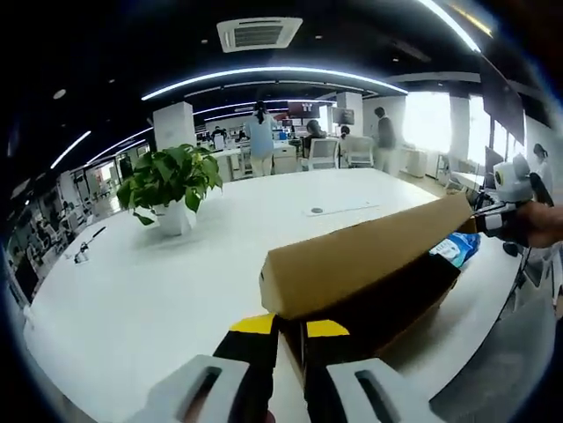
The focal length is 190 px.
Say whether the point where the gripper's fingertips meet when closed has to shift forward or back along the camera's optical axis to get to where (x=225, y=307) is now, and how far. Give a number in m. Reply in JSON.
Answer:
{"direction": "forward", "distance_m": 0.180}

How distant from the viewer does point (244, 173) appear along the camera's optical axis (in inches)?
116.40

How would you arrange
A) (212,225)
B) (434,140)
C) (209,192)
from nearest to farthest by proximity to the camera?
(212,225) < (209,192) < (434,140)

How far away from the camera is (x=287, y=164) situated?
2962 millimetres

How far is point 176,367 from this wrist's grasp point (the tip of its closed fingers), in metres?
0.248

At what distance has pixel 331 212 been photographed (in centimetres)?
60.6

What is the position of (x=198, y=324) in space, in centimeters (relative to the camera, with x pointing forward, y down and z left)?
(26.7, 16.8, 16.2)

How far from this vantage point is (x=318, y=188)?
83.3 centimetres

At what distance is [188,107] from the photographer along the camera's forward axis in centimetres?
392.2

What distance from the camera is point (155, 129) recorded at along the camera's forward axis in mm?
3608

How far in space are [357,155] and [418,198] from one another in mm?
2545

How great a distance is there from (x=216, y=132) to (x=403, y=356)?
19.170ft

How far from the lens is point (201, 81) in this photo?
290.0cm

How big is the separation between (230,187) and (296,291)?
3.132ft

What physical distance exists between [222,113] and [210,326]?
21.962ft

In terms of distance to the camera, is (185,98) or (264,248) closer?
(264,248)

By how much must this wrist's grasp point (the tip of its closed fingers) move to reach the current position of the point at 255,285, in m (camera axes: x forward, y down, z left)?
(0.226, 0.061, 0.066)

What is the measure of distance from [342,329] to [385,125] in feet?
11.419

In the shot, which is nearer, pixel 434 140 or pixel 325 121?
pixel 434 140

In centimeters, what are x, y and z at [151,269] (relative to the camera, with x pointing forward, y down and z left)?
(39.5, 10.9, 37.8)

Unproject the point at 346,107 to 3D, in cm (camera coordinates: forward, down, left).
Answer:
(443.8, -357.2, -165.2)

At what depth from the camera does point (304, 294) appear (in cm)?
10.0

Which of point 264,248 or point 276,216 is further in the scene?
point 276,216

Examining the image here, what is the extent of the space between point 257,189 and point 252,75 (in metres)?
4.213

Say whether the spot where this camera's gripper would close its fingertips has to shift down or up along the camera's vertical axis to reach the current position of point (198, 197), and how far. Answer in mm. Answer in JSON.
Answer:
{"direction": "up", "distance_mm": 137}

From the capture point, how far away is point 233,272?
38.6 centimetres

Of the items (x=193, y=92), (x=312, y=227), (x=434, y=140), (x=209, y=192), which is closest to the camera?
(x=312, y=227)
